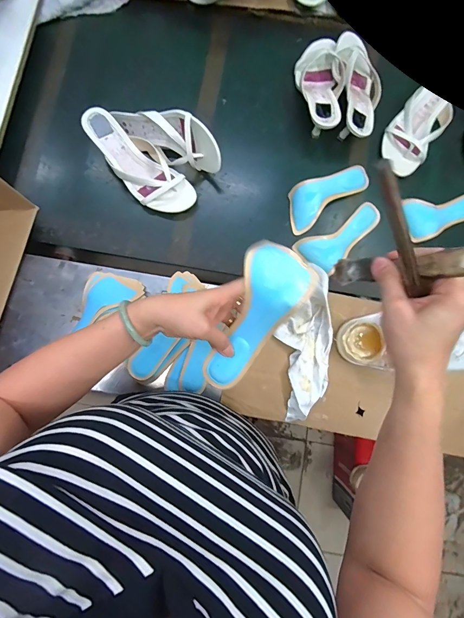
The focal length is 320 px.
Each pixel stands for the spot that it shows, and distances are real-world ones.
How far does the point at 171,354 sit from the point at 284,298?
30.4 centimetres

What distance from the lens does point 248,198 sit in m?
0.66

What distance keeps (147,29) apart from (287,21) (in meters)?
0.33

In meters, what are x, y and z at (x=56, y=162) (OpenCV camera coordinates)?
(-0.376, -0.313, 0.680)

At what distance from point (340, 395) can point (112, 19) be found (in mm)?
988

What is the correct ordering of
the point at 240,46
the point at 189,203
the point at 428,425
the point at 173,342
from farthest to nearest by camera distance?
the point at 240,46 → the point at 189,203 → the point at 173,342 → the point at 428,425

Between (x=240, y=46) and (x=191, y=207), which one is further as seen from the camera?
(x=240, y=46)

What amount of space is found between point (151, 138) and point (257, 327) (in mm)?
503

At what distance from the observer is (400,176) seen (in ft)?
2.17

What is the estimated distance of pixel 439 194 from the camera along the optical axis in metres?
0.66

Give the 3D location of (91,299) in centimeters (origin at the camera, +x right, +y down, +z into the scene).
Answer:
(-25.4, -1.7, 57.7)

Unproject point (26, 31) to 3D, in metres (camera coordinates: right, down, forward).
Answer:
(-0.456, -0.617, 0.706)

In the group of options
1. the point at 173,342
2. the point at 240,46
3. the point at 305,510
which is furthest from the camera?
the point at 305,510

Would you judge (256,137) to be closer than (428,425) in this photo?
No

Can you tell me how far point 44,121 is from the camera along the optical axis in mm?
695

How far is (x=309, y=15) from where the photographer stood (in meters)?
0.73

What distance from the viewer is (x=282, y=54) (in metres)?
0.73

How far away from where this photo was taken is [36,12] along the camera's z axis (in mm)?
720

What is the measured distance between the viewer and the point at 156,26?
29.26 inches

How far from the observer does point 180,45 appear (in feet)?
2.39

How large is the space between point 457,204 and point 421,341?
21.96 inches

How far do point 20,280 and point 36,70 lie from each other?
491 millimetres
